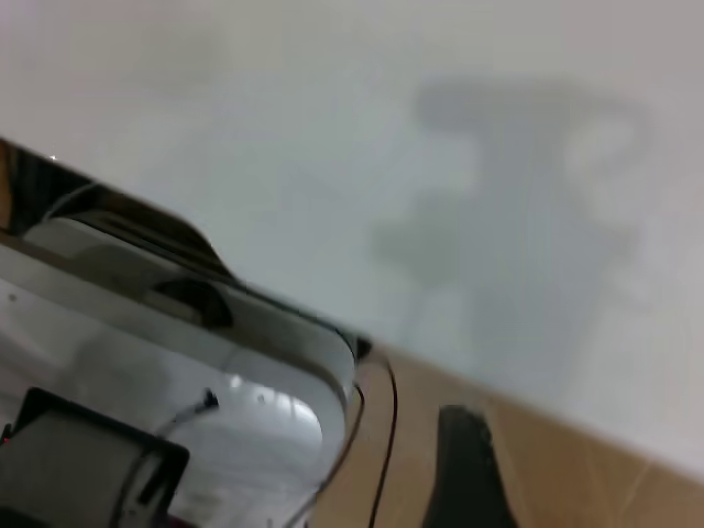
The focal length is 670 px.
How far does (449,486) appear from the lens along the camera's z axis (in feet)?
0.308

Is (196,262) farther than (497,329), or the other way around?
(196,262)

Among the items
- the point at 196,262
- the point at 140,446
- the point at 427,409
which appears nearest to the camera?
the point at 140,446

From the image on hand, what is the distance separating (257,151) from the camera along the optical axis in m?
0.427

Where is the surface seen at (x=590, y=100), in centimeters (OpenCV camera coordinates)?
(14.7, -10.2, 40.6)

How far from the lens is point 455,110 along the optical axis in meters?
0.413

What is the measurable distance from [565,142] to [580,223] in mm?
52

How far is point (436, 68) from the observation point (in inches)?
16.04

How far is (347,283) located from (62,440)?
1.498 feet

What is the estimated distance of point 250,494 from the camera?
77.7cm

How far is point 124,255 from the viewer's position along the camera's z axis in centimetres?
96.9

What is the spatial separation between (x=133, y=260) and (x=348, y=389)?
1.208 ft

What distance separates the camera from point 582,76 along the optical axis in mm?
403

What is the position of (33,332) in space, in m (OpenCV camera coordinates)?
(-0.350, 0.071, 0.757)

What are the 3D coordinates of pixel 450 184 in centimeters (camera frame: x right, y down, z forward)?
(6.6, -5.4, 42.4)

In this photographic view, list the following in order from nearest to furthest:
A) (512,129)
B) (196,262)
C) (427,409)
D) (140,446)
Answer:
(512,129) < (140,446) < (196,262) < (427,409)

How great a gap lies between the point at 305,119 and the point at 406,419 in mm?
1143

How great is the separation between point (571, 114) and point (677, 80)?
6.3 cm

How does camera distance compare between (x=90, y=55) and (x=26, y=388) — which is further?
(x=26, y=388)

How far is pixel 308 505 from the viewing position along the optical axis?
0.782 meters

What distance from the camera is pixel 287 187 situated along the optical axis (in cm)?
43.1

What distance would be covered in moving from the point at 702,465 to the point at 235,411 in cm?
46.8

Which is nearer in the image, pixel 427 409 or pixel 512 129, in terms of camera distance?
pixel 512 129
